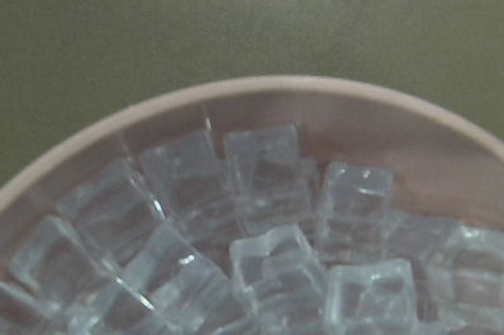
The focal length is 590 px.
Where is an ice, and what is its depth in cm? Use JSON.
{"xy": [354, 198], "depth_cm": 17.6}
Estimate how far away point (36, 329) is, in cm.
16.1
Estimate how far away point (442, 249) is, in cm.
17.9
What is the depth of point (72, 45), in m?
0.227
